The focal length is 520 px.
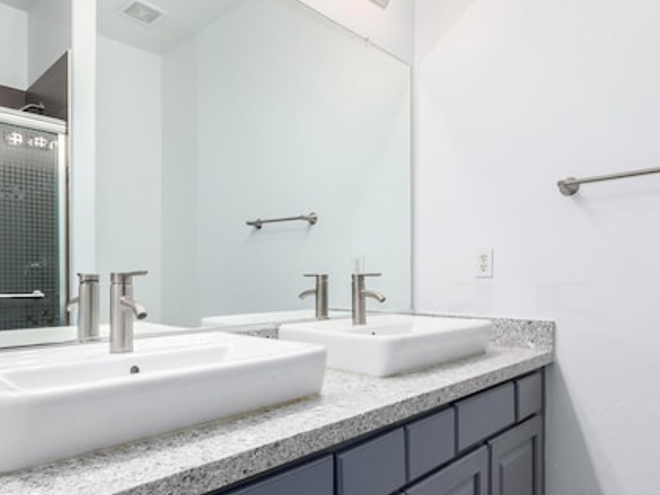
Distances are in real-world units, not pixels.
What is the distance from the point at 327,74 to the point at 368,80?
0.18 metres

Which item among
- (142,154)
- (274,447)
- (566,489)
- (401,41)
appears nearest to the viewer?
(274,447)

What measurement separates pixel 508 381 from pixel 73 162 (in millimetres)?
1235

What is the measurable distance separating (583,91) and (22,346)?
165cm

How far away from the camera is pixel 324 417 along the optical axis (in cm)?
89

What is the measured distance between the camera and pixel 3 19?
3.24ft

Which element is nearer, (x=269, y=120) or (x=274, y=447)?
(x=274, y=447)

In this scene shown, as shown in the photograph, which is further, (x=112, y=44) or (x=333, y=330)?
(x=333, y=330)

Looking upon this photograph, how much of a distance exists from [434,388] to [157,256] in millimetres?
723

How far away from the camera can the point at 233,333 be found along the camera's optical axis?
1.30 meters

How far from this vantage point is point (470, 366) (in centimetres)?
140

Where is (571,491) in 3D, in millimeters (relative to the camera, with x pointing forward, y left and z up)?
(1629, -745, -754)

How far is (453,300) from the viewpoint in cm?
192

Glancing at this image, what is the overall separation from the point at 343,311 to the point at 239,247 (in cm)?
50

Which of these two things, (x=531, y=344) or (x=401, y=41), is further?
(x=401, y=41)

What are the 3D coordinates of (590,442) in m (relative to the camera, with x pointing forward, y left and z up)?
(1.60, -0.79, -0.59)

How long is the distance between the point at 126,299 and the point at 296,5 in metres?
1.12

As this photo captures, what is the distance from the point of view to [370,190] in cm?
194

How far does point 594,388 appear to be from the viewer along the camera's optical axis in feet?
5.20

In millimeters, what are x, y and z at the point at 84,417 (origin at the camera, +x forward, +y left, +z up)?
(676, 322, -222)

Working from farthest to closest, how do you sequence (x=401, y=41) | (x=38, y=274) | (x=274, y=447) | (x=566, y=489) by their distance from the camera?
(x=401, y=41) > (x=566, y=489) > (x=38, y=274) > (x=274, y=447)

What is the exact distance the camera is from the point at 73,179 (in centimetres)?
112

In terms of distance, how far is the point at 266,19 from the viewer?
63.4 inches
